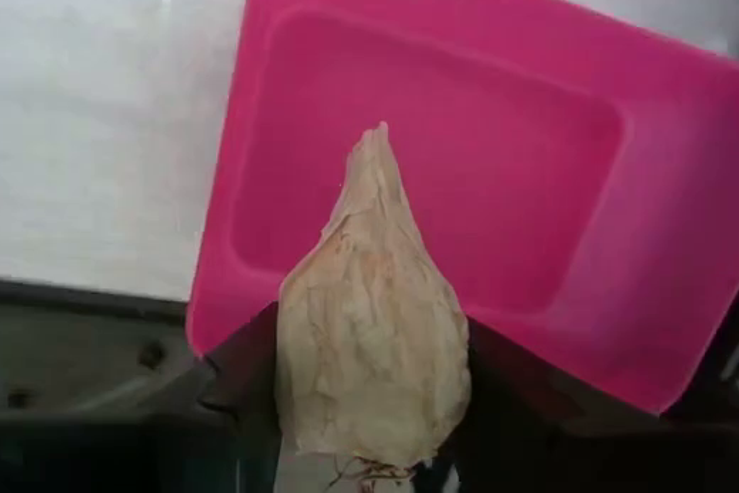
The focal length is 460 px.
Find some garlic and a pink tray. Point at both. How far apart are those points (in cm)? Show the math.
Garlic: pixel (373, 372), depth ~ 7.1 cm
Pink tray: pixel (581, 132), depth ~ 20.2 cm
Offset across the image ~ 12.6 cm
Depth offset = 20.2 - 7.1 = 13.1 cm
Total distance = sqrt(offset across the image**2 + depth offset**2) = sqrt(12.6**2 + 13.1**2) = 18.2 cm
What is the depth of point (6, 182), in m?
0.173
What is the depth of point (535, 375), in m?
0.071
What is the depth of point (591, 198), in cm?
21.2
